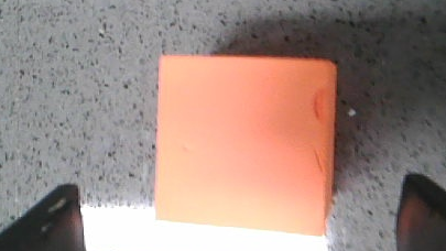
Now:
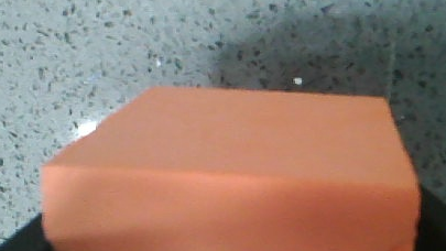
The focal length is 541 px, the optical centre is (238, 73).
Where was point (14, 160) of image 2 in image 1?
out of view
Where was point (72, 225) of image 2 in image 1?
moved
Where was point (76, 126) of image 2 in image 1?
out of view
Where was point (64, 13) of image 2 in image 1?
out of view
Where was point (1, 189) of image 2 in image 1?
out of view
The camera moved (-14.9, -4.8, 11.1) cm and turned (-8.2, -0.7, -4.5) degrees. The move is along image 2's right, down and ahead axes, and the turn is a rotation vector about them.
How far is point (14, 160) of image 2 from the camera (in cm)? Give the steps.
Match in image 1: out of view, so can't triangulate
Depth by eye ≈ 18.6 cm
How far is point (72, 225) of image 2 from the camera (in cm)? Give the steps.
Match in image 1: it moved, so can't triangulate
Depth by eye ≈ 8.5 cm
